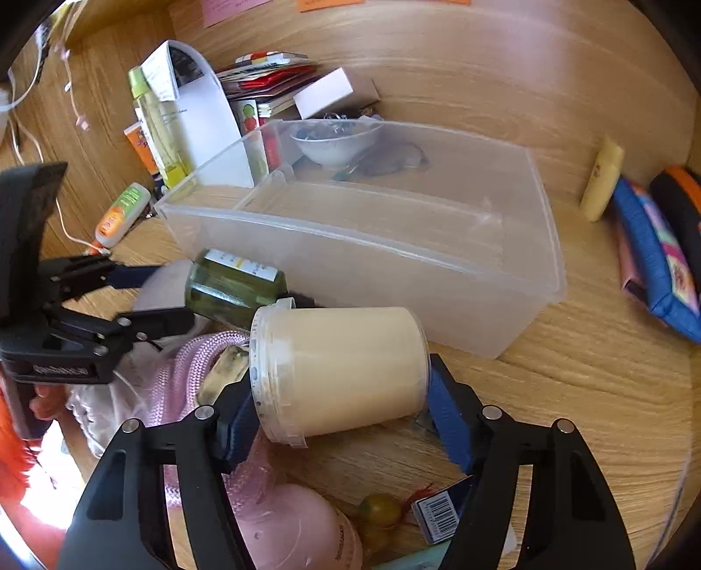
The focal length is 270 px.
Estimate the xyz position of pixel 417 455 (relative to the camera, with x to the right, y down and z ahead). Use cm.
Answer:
(3.7, 8.5, 11.8)

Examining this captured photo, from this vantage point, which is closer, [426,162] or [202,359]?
[202,359]

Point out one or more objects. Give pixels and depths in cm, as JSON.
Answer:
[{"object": "cream jar", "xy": [342, 368], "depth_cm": 9.7}]

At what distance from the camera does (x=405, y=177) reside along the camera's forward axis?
0.239m

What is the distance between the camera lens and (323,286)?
15.8 centimetres

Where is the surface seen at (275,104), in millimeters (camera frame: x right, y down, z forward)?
(-77, -202, 235)

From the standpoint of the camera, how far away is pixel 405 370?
0.331 feet

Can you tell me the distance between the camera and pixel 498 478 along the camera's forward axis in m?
0.046

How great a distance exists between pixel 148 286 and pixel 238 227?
103 millimetres

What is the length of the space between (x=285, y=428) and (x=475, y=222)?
0.722ft

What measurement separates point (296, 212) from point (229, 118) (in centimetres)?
13.7

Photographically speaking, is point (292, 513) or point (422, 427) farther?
point (422, 427)

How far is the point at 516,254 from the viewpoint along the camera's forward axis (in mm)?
157

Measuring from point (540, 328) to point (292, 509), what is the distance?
0.181 metres

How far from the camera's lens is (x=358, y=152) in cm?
24.0

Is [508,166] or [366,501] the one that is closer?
[366,501]

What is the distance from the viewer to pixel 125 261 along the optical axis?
0.256 metres

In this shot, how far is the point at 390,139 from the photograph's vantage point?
0.214 meters
